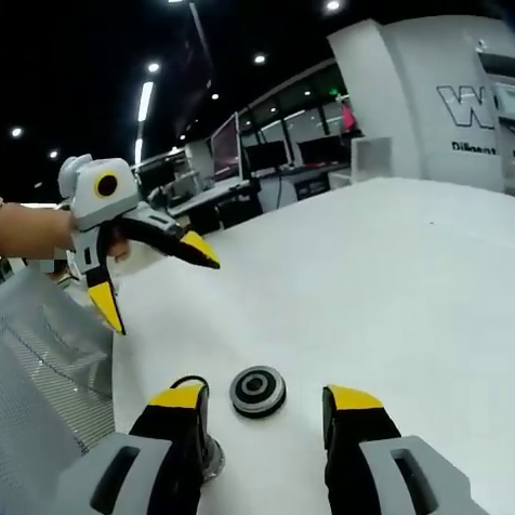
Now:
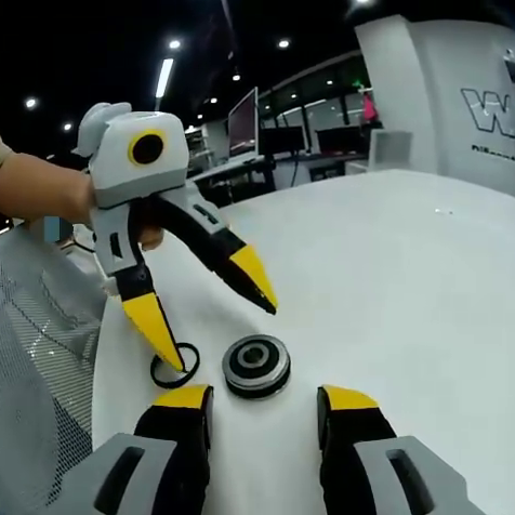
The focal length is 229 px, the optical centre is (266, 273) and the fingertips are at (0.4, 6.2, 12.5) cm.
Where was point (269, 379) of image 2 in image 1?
[269, 402]
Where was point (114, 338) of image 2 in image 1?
[123, 370]
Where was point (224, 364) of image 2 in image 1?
[231, 392]
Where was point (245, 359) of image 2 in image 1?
[248, 388]
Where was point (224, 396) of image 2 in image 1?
[232, 418]
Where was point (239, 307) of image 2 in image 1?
[237, 334]
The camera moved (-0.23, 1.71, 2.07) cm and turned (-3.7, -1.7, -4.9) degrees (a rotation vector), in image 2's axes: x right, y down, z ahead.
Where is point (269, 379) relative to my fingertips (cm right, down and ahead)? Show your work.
In image 1: (269, 402)
Lens distortion: too large to triangulate
Depth by eye ≈ 12.0 cm
Right of the camera ≈ 0.2 cm
Down from the camera ≈ 6.0 cm
From the fingertips = (right, down, depth) − fingertips = (0.2, 6.0, 12.0) − (0.4, 6.2, 12.5) = (-0.2, -0.2, -0.5) cm
Between the fingers? yes
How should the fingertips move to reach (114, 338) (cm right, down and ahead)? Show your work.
In image 1: (123, 370)
Lens distortion: too large to triangulate
Depth by eye ≈ 20.0 cm
Right of the camera ≈ -16.3 cm
Down from the camera ≈ 6.9 cm
From the fingertips = (right, down, depth) − fingertips = (-16.3, 6.9, 20.0) − (0.4, 6.2, 12.5) = (-16.7, 0.7, 7.5) cm
Between the fingers? no
